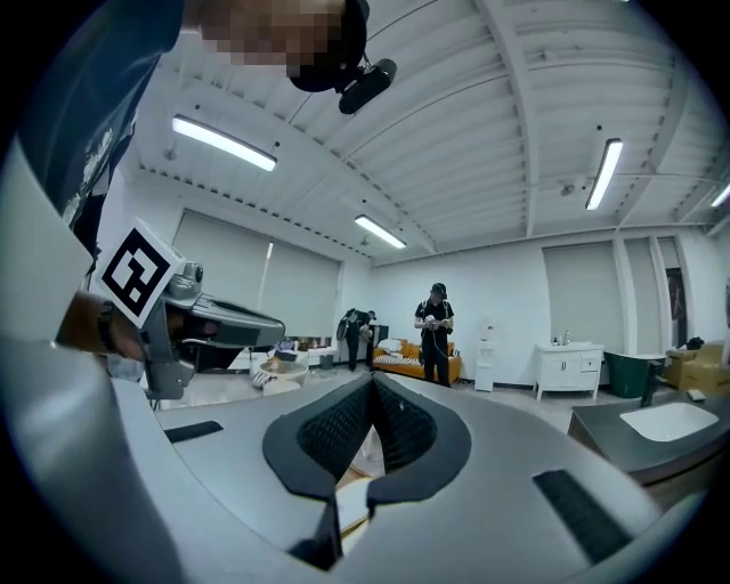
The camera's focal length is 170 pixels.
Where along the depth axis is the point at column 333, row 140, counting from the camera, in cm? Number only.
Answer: 142.2
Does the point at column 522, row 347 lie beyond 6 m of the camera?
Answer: no
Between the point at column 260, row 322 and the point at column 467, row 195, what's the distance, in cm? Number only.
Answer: 269.2
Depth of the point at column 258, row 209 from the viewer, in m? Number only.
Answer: 2.657
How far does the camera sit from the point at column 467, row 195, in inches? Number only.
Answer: 79.8
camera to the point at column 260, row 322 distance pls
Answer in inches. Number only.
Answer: 6.2
